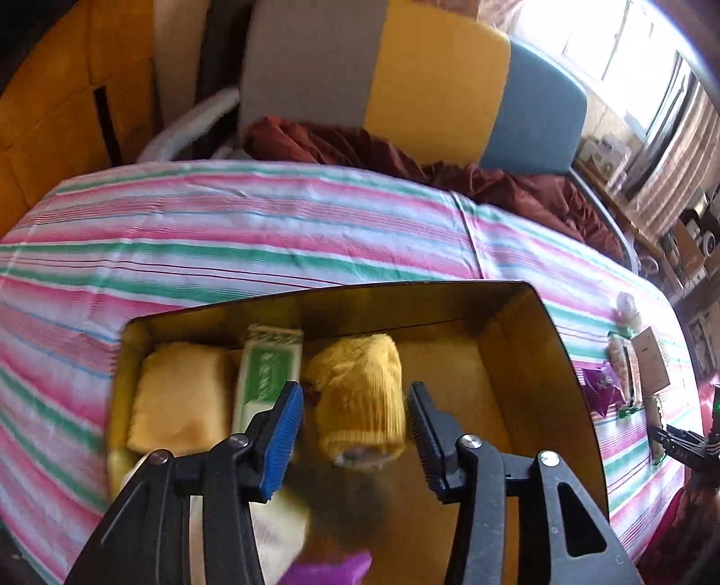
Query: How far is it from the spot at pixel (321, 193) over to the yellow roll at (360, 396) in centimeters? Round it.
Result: 22 centimeters.
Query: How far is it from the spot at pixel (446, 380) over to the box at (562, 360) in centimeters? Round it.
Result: 9 centimeters.
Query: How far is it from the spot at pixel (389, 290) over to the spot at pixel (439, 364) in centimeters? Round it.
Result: 7 centimeters.
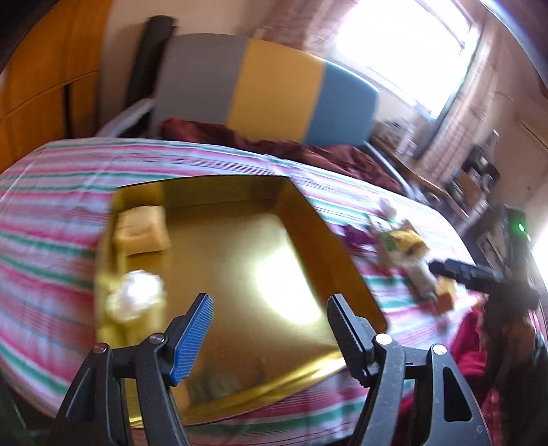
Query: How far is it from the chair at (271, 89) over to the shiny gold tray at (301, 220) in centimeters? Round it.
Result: 79 centimeters.
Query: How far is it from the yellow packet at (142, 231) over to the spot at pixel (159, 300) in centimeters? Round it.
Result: 8 centimeters.
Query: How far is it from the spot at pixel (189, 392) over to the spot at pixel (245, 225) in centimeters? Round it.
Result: 23 centimeters.
